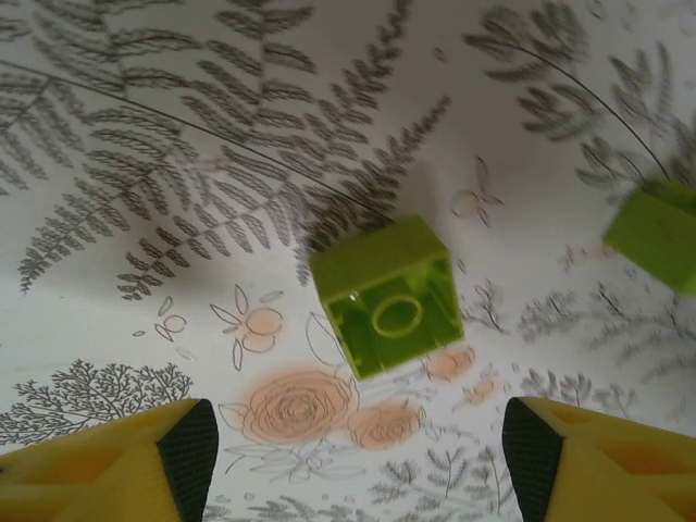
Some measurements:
<question>Give an estimate of the distance between the spot at (389,220) and the spot at (529,64). (Unit: m)</question>
<answer>About 0.051 m</answer>
<question>Give an estimate of the distance between the spot at (161,389) and the spot at (306,218). (Unit: m)</question>
<answer>About 0.071 m</answer>
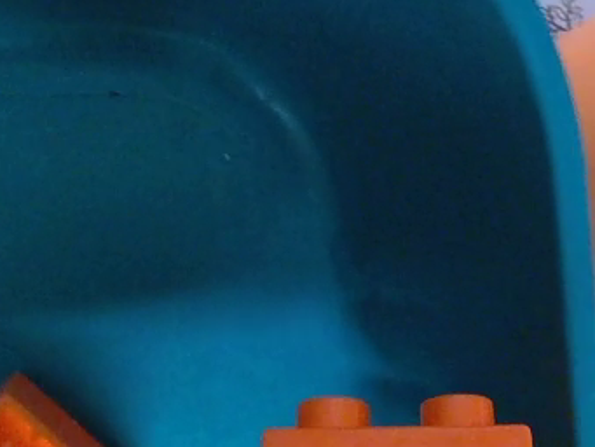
<question>Give an estimate of the distance between the spot at (119,224) and the spot at (150,311). (Unit: m)</question>
<answer>About 0.017 m</answer>
<question>Give an estimate of the distance between the spot at (253,248) and the spot at (587,210). (Unit: m)</question>
<answer>About 0.067 m</answer>
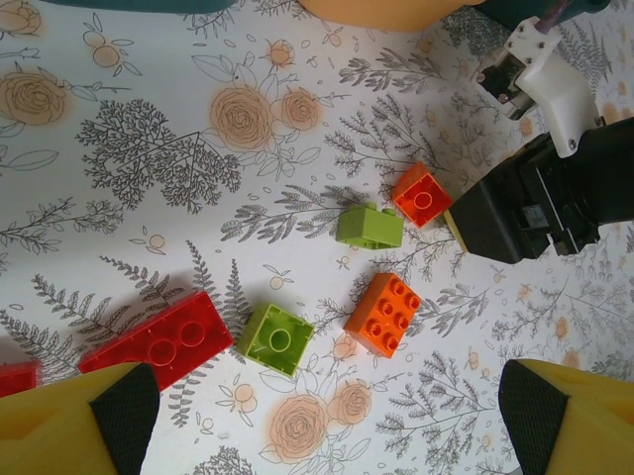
<question>Give an estimate of the distance between the spot at (118,386) and the spot at (601,235). (Unit: m)</question>
<answer>About 0.503 m</answer>
<question>Give an estimate of the distance between the spot at (29,375) and the spot at (175,386). (Unit: m)</question>
<answer>About 0.068 m</answer>
